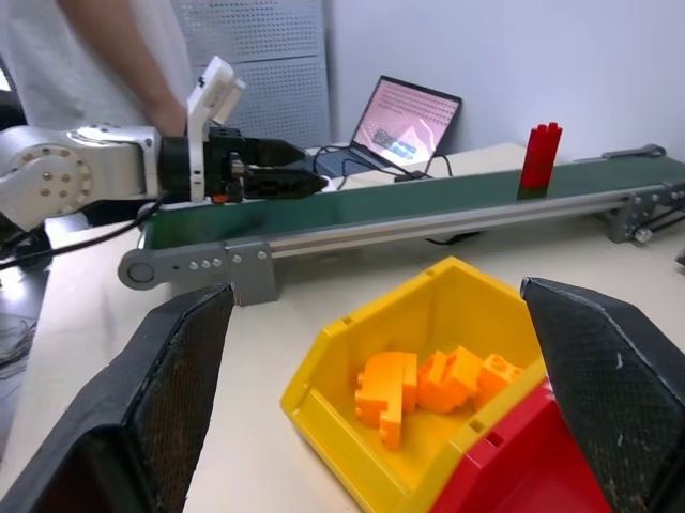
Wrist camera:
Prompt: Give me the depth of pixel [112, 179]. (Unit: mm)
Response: About 326 mm.

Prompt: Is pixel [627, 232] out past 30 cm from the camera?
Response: yes

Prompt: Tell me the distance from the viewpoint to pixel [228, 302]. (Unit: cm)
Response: Close to 10 cm.

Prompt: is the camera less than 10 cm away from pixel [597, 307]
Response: yes

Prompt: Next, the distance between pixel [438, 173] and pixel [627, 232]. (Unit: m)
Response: Straight line: 0.30 m.

